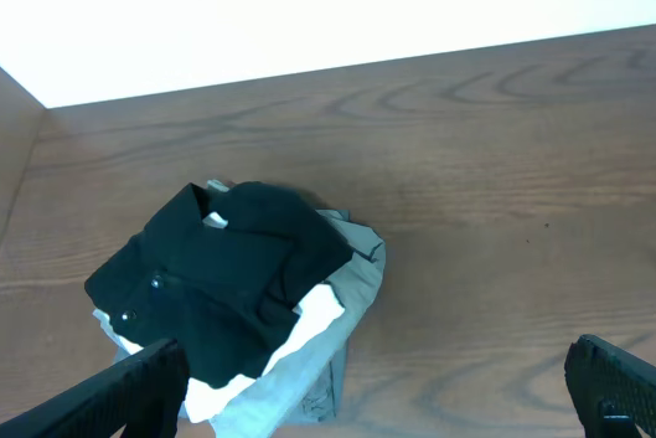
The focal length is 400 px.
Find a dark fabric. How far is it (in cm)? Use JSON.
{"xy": [203, 284], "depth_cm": 40.1}
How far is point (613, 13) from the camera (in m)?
0.705
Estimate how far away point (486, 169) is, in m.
0.614
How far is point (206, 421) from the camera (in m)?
0.468
